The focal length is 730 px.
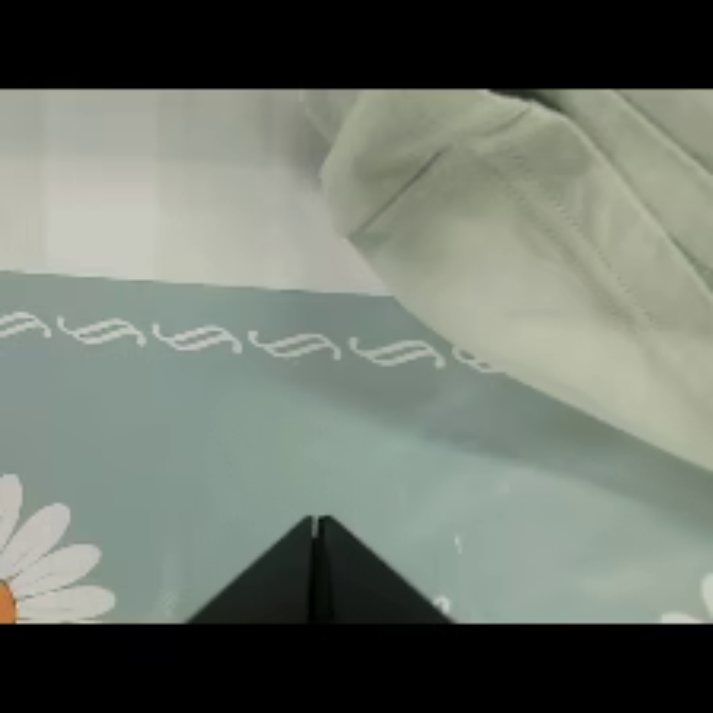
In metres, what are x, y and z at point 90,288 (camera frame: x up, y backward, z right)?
(0.040, -0.267, -0.080)

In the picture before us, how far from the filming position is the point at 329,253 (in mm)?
252

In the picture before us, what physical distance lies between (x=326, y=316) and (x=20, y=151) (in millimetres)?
123

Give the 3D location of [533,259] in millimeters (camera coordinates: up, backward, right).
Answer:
(44, -235, 72)

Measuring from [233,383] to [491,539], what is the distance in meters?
0.110

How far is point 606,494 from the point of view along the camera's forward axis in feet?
0.843

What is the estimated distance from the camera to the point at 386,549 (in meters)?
0.273

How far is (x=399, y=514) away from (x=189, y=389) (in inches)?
3.55

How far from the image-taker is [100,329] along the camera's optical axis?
0.269 metres

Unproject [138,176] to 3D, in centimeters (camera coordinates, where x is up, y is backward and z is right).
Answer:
(7.7, -25.5, -6.0)

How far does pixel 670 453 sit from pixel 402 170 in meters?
0.133

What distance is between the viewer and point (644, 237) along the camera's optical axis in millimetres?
235

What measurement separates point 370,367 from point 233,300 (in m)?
0.054

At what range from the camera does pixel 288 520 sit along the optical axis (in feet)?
0.906

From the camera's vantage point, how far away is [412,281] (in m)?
0.241

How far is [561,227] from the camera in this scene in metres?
0.232

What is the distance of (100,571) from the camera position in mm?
293

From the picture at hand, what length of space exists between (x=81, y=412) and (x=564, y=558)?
0.615ft
